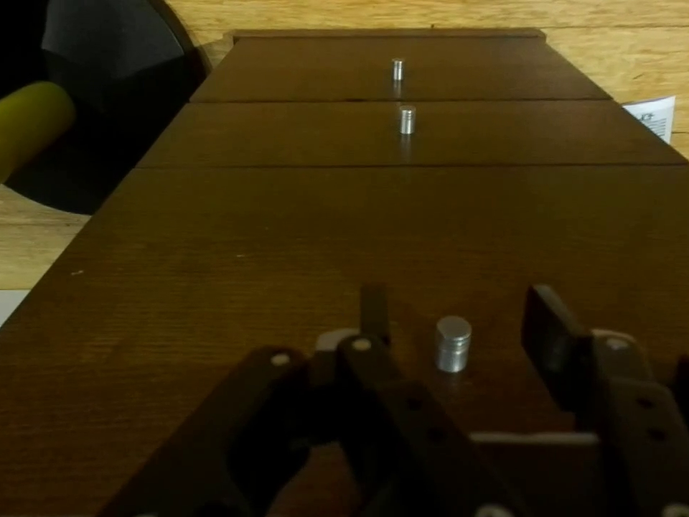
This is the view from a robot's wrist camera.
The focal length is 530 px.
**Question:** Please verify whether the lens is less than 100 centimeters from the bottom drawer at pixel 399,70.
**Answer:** Yes.

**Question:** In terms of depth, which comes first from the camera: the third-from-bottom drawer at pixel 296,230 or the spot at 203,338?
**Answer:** The spot at 203,338.

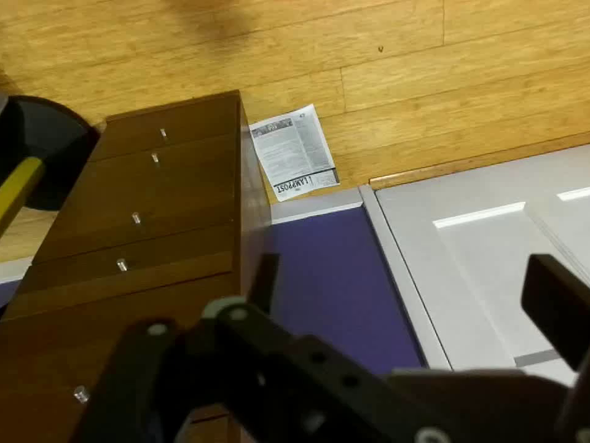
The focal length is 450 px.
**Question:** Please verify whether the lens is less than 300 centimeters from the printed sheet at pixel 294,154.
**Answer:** Yes.

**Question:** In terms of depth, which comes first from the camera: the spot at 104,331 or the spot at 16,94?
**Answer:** The spot at 104,331.

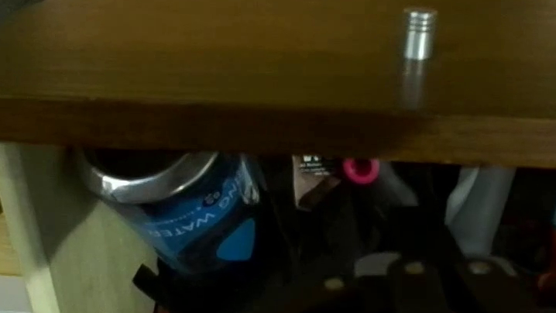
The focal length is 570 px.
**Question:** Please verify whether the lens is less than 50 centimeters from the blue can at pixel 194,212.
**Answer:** Yes.

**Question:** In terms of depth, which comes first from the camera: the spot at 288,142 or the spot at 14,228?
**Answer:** The spot at 288,142.

